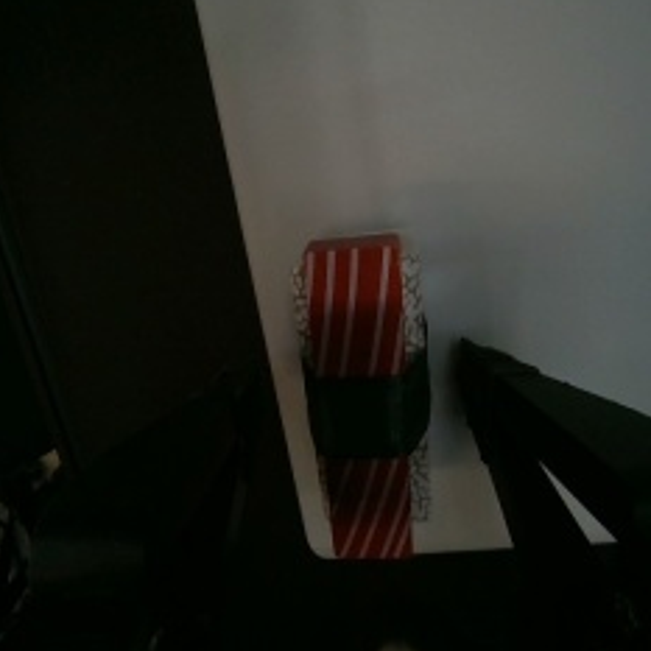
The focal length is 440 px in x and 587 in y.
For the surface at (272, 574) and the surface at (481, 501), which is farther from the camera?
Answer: surface at (272, 574)
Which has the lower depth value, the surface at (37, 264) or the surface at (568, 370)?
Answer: surface at (568, 370)
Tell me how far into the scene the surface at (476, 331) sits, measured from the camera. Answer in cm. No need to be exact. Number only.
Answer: 15
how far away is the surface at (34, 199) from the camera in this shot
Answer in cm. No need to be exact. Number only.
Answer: 17
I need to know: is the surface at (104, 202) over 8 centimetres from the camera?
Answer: Yep
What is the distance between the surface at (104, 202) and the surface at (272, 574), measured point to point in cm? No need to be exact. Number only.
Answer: 13
